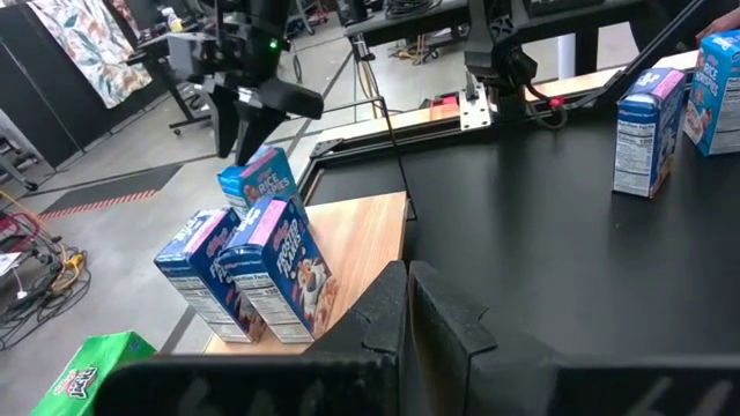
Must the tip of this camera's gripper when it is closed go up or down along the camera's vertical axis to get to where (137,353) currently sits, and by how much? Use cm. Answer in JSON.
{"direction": "down", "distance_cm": 7.4}

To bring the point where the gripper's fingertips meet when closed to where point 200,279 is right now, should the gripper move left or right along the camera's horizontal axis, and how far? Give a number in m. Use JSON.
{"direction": "left", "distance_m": 0.155}

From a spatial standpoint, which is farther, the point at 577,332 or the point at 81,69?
the point at 81,69

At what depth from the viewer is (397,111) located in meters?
2.839

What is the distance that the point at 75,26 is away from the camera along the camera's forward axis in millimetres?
4313

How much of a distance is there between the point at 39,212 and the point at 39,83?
171.7 centimetres

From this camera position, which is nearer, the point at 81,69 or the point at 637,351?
the point at 637,351

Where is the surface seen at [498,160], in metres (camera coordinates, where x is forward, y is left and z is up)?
(0.572, -0.192, 0.079)

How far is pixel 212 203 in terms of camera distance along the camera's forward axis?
259.4cm

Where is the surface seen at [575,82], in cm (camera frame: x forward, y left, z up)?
(67.8, -36.8, 23.5)

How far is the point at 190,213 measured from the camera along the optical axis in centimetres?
257.9

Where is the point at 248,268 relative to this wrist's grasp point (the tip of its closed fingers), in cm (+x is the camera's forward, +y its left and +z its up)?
(18.0, 10.7, -2.5)

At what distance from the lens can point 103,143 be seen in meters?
4.751

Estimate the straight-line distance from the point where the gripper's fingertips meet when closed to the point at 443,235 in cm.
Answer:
37.8

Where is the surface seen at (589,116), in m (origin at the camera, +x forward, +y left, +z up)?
(0.589, -0.342, 0.151)

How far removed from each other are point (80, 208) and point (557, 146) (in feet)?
12.965

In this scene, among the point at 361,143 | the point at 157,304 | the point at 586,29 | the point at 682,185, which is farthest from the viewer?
the point at 157,304

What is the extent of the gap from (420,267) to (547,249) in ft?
1.187

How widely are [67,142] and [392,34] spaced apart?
5.106m

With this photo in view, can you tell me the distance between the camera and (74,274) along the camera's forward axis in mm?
2379

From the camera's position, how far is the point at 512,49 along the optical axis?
555 millimetres

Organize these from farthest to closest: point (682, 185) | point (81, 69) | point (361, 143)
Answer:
point (81, 69) > point (361, 143) > point (682, 185)

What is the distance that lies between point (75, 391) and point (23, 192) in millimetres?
5314

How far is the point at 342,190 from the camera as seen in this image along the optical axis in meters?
0.636

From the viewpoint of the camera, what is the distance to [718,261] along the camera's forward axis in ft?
1.125

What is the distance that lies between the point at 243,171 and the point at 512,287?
1.013 feet
